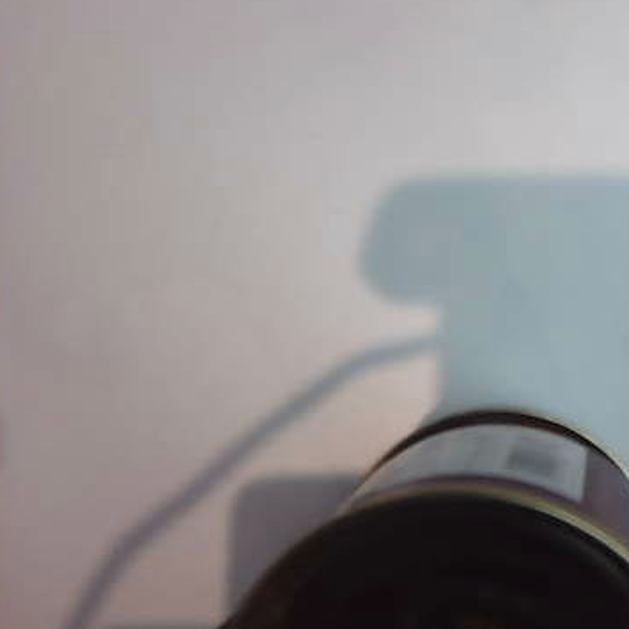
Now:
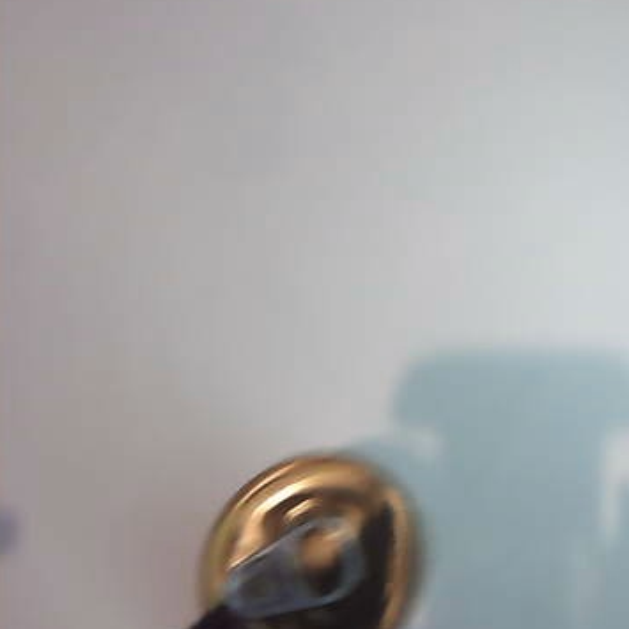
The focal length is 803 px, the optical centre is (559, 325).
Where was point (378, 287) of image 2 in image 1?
[537, 136]
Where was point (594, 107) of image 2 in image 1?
out of view
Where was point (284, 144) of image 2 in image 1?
out of view
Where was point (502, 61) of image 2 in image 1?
out of view
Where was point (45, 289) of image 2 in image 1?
[28, 103]
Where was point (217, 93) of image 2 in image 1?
out of view
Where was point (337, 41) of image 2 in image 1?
out of view
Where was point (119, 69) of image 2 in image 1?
out of view
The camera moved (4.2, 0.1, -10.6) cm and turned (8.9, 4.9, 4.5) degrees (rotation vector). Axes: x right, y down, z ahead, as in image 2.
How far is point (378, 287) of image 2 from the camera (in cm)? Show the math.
Match in image 1: (537, 136)
Lens distortion: small
Corrected for the turn = (537, 136) rotated by (-8.9, -4.9, -4.5) degrees = (460, 268)
Parallax in x = 460 - 378 = 82 px
Pixels from centre = 460 - 559 = -99 px
Depth = (focal length * move right - pixels from centre * move ahead) / parallax = (803 * 4.2 - (-99) * (-10.6)) / 82 = (3372.6 - 1049.4) / 82 = 2323.2 / 82 = 28.3 cm
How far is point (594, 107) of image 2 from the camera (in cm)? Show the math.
Match in image 1: out of view, so can't triangulate
Estimated depth ~ 30.7 cm
